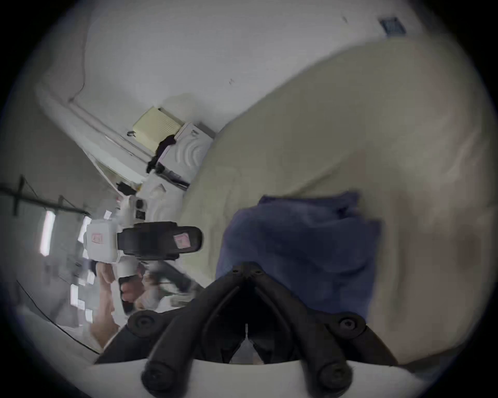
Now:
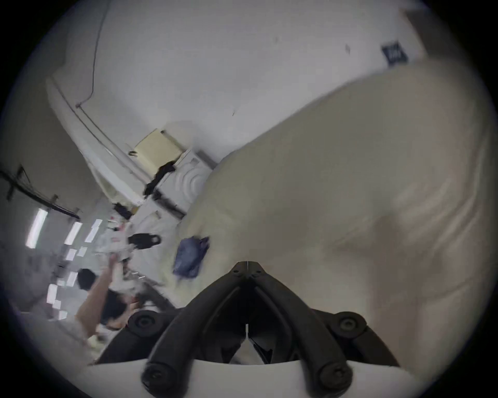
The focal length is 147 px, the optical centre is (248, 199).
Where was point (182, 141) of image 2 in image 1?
[180, 115]
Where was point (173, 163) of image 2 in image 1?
[173, 136]
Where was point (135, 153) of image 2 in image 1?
[133, 133]
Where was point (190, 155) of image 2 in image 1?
[189, 127]
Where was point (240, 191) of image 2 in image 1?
[243, 145]
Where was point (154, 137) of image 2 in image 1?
[152, 115]
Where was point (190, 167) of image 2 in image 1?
[190, 139]
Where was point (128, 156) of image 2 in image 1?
[126, 138]
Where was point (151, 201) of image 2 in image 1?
[154, 175]
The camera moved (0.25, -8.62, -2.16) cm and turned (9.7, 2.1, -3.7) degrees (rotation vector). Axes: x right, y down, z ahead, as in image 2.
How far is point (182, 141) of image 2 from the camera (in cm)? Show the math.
Same point in image 1: (180, 115)
Lens distortion: too large to triangulate
Depth by eye ≈ 152.7 cm
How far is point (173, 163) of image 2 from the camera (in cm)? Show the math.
Same point in image 1: (173, 136)
Lens distortion: too large to triangulate
Depth by eye ≈ 126.6 cm
